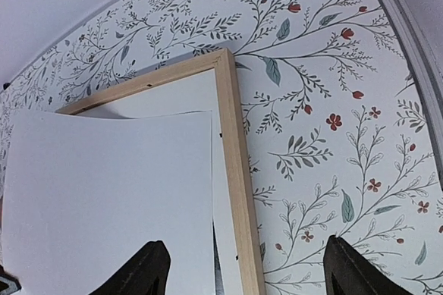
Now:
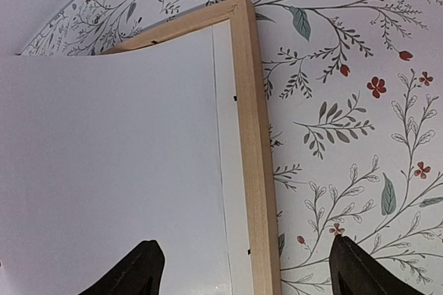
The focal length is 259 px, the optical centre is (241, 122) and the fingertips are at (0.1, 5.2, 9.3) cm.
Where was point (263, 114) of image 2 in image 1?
[243, 146]
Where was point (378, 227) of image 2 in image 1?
[340, 232]
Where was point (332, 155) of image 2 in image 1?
[300, 177]
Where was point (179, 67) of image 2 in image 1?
[172, 108]
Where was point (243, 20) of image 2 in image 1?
[226, 70]
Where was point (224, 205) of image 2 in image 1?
[214, 220]
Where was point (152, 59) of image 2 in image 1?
[149, 101]
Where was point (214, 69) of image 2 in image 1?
[202, 111]
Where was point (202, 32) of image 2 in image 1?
[191, 79]
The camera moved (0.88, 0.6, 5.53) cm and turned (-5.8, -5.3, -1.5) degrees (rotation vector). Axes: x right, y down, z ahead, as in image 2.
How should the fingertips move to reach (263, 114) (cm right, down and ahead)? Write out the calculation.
In image 1: (243, 146)
Lens distortion: small
With the camera's turn undone = (243, 146) rotated by (5.8, 5.3, 1.5) degrees = (267, 120)
Disparity in y = 120 − 114 = 6 px, too small to triangulate
Estimated depth ≈ 21.8 cm
Right of the camera = (x − centre x) × depth ÷ focal length = (263 − 241) × 21.8 ÷ 259 = 1.9 cm
Down from the camera = (y − centre y) × depth ÷ focal length = (114 − 122) × 21.8 ÷ 259 = -0.7 cm
Offset = (right, down, depth) − fingertips = (1.9, -0.7, 21.8) − (0.1, 5.2, 9.3) = (1.8, -5.9, 12.5) cm
Between the fingers? no
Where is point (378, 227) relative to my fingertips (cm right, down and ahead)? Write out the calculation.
In image 1: (340, 232)
Lens distortion: noticeable, but triangulation still works here
With the camera's turn undone = (340, 232) rotated by (5.8, 5.3, 1.5) degrees = (362, 209)
Disparity in y = 209 − 227 = -18 px
Pixels from centre = 209 − 122 = 87 px
Depth = (focal length × move down − pixels from centre × move ahead) ÷ disparity = (259 × 0.6 − 87 × 5.53) ÷ (-18) = (155.4 − 481.11) ÷ (-18) = -325.71 ÷ (-18) = 18.1 cm
Right of the camera ≈ 11.3 cm
Down from the camera ≈ 8.6 cm
Offset = (right, down, depth) − fingertips = (11.3, 8.6, 18.1) − (0.1, 5.2, 9.3) = (11.2, 3.4, 8.8) cm
Between the fingers? no
